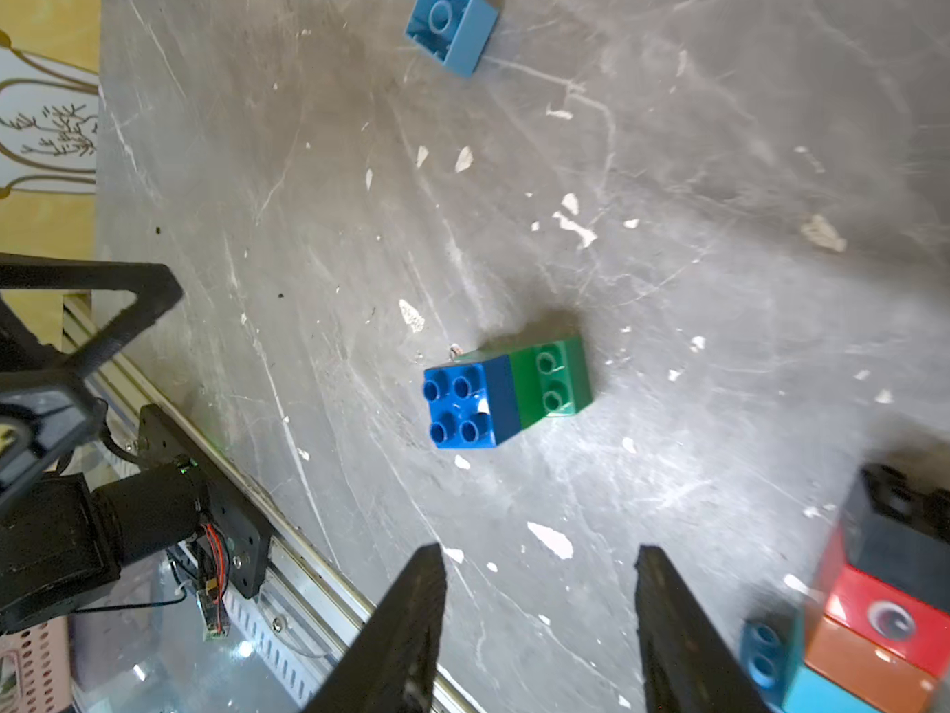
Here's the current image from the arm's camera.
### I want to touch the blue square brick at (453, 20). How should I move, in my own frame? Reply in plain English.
1.5 inches left, 4.1 inches up and 7.5 inches forward from the fingertips.

